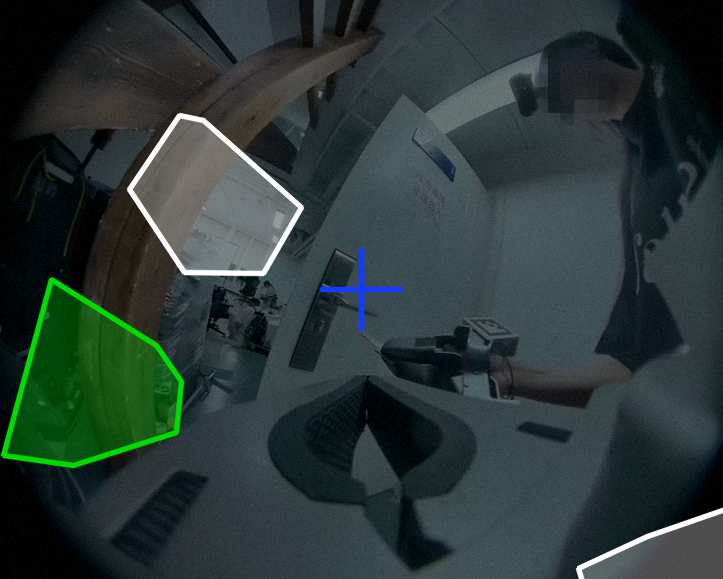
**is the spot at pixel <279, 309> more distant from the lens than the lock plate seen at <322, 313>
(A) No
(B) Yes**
(B) Yes

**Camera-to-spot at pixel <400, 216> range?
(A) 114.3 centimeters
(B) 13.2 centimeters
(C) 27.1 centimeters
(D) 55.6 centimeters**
(D) 55.6 centimeters

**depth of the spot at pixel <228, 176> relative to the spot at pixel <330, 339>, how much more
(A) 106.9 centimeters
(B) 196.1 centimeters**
(B) 196.1 centimeters

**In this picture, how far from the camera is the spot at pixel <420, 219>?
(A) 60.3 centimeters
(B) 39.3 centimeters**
(A) 60.3 centimeters

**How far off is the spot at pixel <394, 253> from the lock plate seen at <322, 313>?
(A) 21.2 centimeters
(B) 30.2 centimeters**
(B) 30.2 centimeters

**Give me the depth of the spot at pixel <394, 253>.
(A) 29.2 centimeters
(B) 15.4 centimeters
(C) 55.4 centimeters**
(C) 55.4 centimeters

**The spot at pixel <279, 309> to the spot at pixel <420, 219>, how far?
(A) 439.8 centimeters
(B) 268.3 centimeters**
(A) 439.8 centimeters

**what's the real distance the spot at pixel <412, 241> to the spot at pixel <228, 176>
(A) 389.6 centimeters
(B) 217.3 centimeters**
(A) 389.6 centimeters

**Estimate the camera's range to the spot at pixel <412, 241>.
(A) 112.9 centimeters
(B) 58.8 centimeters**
(B) 58.8 centimeters

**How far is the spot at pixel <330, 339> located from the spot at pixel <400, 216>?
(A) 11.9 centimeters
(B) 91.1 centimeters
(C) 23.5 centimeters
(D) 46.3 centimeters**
(D) 46.3 centimeters

